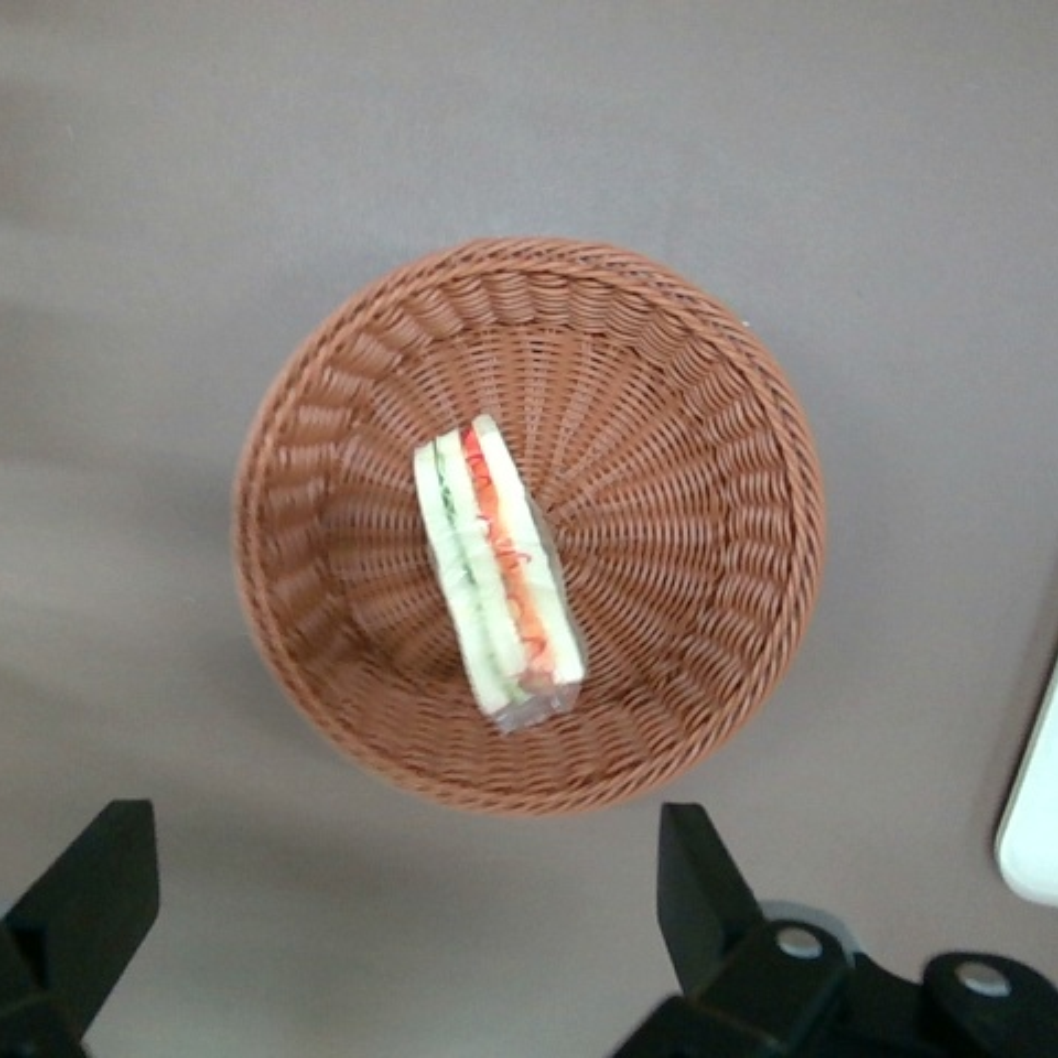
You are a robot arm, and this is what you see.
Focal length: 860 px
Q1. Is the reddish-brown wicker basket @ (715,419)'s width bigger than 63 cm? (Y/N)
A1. N

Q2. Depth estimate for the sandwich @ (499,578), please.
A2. 385 mm

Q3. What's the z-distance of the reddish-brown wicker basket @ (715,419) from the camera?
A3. 443 mm

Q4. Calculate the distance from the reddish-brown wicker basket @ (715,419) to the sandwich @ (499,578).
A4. 150 mm

